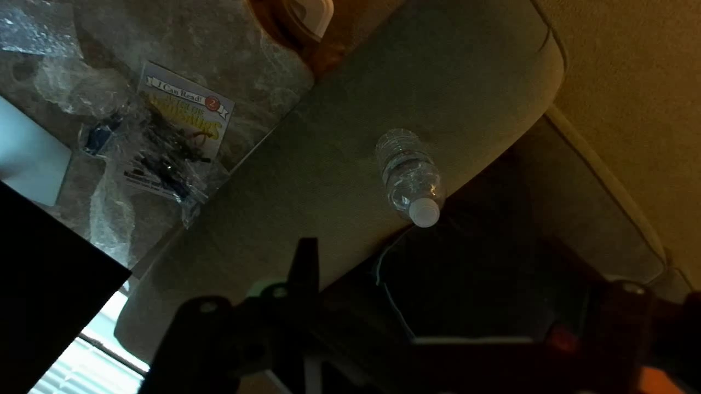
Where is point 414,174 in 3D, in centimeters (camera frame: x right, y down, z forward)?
(6.4, -2.7, 42.1)

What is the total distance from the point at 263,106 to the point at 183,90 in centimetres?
13.7

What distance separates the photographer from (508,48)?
514 mm

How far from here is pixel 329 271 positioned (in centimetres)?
70.6

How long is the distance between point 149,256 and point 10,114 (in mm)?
349

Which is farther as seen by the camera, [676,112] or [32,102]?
[676,112]

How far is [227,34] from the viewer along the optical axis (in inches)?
25.43

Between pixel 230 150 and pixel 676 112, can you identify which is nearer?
pixel 230 150

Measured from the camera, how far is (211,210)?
2.201 feet

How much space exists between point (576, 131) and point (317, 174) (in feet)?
1.972

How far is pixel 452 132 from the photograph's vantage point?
57.1 cm

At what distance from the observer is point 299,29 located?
2.638ft

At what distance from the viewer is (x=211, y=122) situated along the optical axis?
0.708 meters

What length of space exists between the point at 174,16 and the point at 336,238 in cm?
43.7

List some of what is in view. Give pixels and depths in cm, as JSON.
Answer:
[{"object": "book", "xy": [186, 104], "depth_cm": 69.3}]

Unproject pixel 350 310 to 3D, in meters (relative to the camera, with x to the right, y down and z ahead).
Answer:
(-0.005, 0.216, 0.784)

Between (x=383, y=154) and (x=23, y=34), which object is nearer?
(x=383, y=154)

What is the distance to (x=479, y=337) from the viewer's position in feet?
2.208
